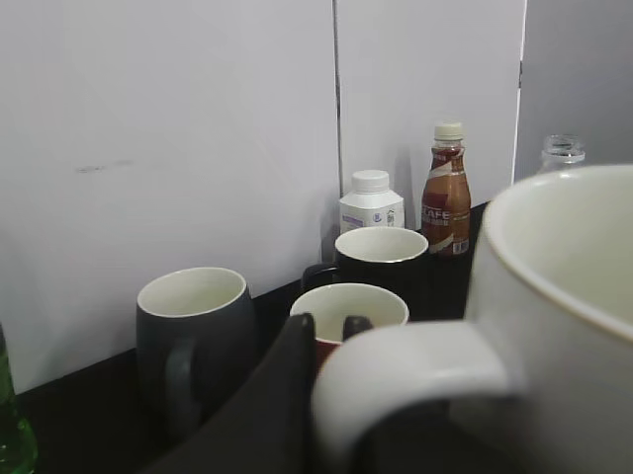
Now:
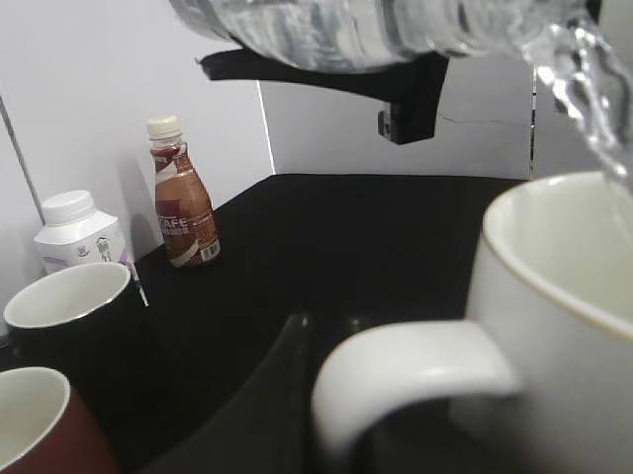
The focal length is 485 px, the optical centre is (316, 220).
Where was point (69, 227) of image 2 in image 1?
[370, 197]
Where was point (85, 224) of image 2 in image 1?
[381, 197]
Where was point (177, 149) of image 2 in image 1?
[456, 151]
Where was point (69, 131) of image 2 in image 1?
[373, 122]
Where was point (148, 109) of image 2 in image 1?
[429, 114]
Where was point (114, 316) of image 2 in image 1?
[415, 269]
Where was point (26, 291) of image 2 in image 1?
[346, 235]
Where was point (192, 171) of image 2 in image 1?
[462, 172]
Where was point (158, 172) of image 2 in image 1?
[434, 168]
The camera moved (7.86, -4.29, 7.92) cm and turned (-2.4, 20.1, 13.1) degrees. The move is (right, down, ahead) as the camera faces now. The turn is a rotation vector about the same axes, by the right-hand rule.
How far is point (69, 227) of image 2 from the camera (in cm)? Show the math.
Match in image 1: (370, 197)
Lens distortion: small
Corrected for the turn = (370, 197) rotated by (2.4, -20.1, -13.1) degrees = (189, 184)
Parallax in x = 189 − 69 = 120 px
Pixels from centre = 189 − 316 = -127 px
Depth = (focal length × move right − pixels from centre × move ahead) ÷ parallax = (485 × 7.86 − (-127) × 7.92) ÷ 120 = (3812.1 − (-1005.84)) ÷ 120 = 4817.94 ÷ 120 = 40.1 cm
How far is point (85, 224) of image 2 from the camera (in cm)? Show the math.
Match in image 1: (381, 197)
Lens distortion: small
Corrected for the turn = (381, 197) rotated by (2.4, -20.1, -13.1) degrees = (201, 181)
Parallax in x = 201 − 85 = 116 px
Pixels from centre = 201 − 316 = -115 px
Depth = (focal length × move right − pixels from centre × move ahead) ÷ parallax = (485 × 7.86 − (-115) × 7.92) ÷ 116 = (3812.1 − (-910.8)) ÷ 116 = 4722.9 ÷ 116 = 40.7 cm
